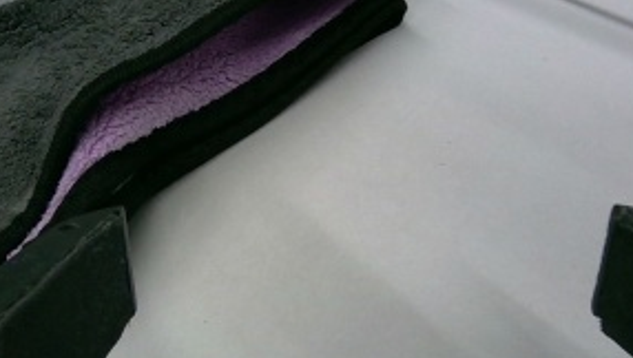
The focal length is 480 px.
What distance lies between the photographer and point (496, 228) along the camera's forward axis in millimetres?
139

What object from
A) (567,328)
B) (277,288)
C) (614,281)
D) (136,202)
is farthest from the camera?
(136,202)

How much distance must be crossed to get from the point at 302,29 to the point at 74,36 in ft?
0.310

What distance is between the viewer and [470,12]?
0.646 feet

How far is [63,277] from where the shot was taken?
0.068 metres

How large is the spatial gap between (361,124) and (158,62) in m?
0.071

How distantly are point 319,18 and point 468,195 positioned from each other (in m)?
0.085

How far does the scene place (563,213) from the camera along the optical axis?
0.138 m

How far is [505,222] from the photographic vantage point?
14.0 centimetres

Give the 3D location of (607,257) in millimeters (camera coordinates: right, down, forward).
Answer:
(52, 14, 84)

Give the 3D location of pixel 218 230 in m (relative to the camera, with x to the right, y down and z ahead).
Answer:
(-0.032, 0.017, 0.155)

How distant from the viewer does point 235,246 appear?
0.151 metres

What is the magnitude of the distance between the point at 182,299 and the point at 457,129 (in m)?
0.104

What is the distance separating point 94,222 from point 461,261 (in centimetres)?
9.6

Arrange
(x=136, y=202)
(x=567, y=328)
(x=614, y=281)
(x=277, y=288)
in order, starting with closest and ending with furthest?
(x=614, y=281) → (x=567, y=328) → (x=277, y=288) → (x=136, y=202)

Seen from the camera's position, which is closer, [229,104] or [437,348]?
[437,348]

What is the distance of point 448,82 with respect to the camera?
176 millimetres

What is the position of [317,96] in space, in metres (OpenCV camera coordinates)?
(0.000, -0.031, 0.184)

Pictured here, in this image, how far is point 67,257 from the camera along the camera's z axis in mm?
70

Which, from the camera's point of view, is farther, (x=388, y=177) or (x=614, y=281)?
(x=388, y=177)

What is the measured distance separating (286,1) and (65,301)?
142 millimetres

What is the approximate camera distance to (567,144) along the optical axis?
152mm

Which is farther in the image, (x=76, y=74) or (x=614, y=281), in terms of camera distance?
(x=76, y=74)
